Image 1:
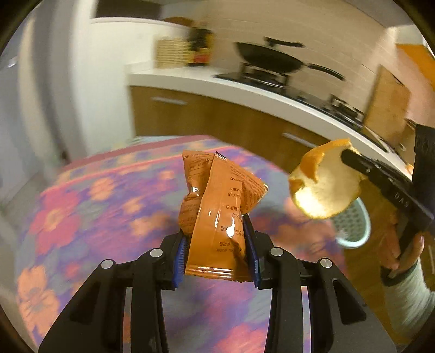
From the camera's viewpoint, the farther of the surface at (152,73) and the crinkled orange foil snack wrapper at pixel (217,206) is the surface at (152,73).
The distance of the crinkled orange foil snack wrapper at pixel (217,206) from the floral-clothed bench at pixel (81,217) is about 24.2 cm.
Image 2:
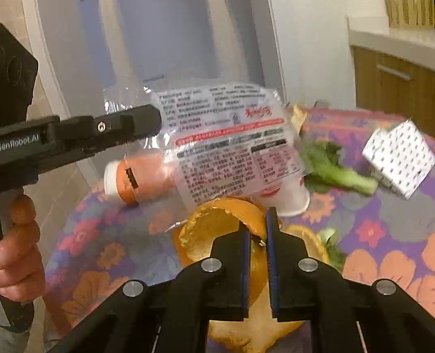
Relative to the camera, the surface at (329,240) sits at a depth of 19.5 cm.
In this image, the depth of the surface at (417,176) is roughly 21.0 cm.
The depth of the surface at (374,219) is 20.4 cm.
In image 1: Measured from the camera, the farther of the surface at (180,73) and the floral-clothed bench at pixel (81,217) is the surface at (180,73).
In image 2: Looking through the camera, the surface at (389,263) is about 16.4 cm away.
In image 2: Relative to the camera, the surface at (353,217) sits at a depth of 21.8 cm.
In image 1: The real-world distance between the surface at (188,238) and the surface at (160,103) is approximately 60.4 cm.
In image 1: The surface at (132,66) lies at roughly 49.9 cm from the camera.
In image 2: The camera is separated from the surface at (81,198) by 84.6 cm.
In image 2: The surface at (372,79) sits 60.2 cm from the camera.
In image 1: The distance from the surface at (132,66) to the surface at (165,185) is 58.5 cm.
